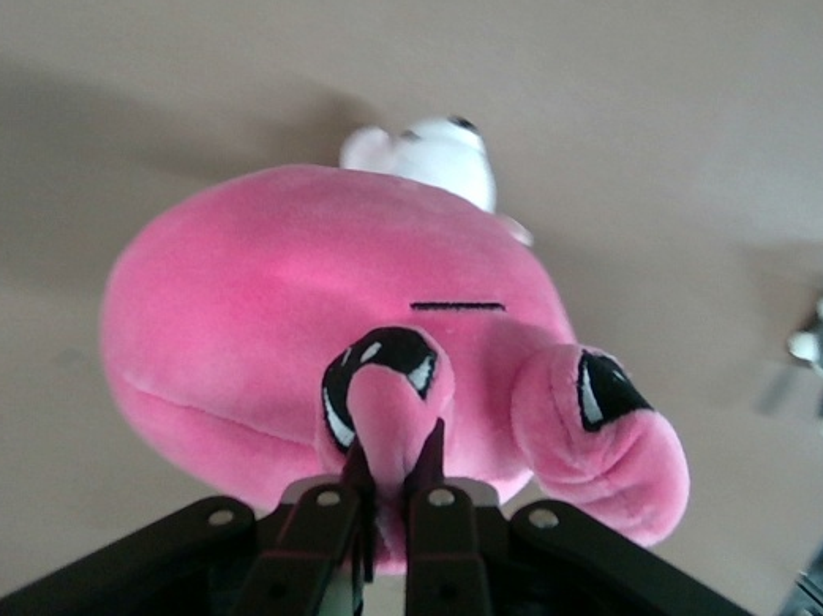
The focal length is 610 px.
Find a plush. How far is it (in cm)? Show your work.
Position in the image: (304, 311)
Edge pixels: (135, 240), (681, 515)
Apparent span = √((681 − 135)² + (515 − 240)²) = 611 px
Actual span ≈ 18.7 cm
Depth = focal length × actual span ÷ apparent span = 610 × 18.7 ÷ 611 = 18.7 cm
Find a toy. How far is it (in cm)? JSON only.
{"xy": [441, 150], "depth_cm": 41.8}
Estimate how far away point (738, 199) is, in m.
0.757
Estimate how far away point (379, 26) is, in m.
0.516
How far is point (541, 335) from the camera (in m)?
0.197
